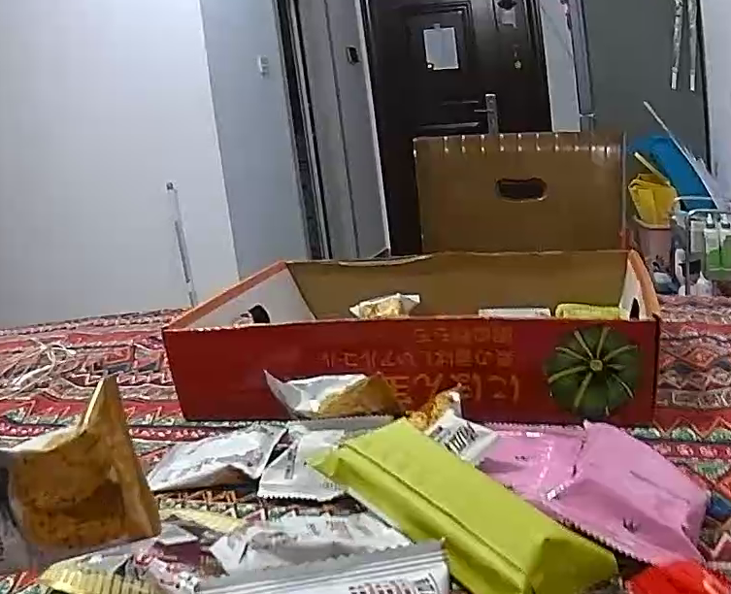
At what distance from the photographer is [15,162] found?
319.9 centimetres

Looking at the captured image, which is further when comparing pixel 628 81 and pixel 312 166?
pixel 312 166

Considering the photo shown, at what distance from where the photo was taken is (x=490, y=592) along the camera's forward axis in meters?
0.257

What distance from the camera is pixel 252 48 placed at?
329.5 centimetres

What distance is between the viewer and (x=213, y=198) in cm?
299.2

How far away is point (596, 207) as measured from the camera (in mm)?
1260

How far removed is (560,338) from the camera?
40.9 centimetres

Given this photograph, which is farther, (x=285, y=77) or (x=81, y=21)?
(x=285, y=77)

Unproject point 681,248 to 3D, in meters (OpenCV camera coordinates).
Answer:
(0.956, -0.190, 2.071)

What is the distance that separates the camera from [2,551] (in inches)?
7.06

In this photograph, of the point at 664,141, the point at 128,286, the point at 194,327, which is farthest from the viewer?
the point at 128,286

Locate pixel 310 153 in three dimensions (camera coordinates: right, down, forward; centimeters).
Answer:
(-29.8, -80.5, 396.1)

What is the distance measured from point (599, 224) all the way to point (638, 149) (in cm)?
169.8

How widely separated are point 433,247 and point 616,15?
2.060 metres

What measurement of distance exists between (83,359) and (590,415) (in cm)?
52.1

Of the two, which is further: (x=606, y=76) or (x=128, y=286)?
(x=128, y=286)

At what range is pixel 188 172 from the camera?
2.985 meters

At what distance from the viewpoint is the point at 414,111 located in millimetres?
4845

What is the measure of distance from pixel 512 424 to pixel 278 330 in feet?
0.516

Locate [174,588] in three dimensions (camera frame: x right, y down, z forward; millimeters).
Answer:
(-78, 115, 267)

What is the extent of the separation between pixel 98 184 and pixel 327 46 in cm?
183.4

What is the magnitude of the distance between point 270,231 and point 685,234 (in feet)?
6.454

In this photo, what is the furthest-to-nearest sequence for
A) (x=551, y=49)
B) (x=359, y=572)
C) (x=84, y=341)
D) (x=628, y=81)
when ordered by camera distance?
(x=551, y=49) → (x=628, y=81) → (x=84, y=341) → (x=359, y=572)
